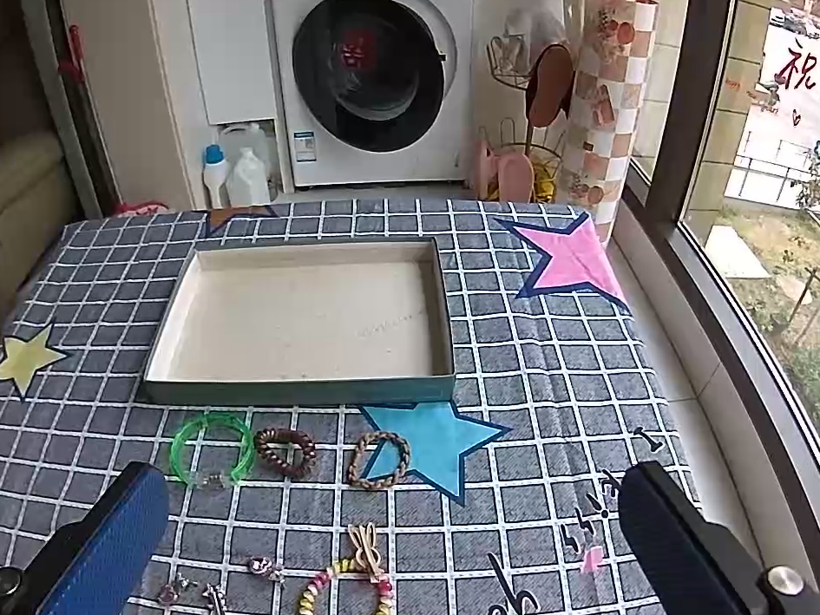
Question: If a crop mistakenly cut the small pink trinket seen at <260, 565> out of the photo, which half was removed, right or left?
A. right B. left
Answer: B.

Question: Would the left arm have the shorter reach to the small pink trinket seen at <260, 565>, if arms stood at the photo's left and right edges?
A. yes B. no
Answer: A.

